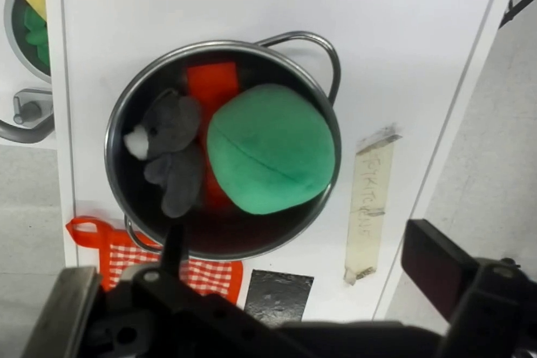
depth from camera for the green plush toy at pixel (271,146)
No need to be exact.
about 18 cm
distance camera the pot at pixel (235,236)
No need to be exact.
about 23 cm
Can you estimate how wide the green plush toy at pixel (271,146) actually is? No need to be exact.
about 6 cm
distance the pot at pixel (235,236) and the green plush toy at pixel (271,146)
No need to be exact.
about 7 cm
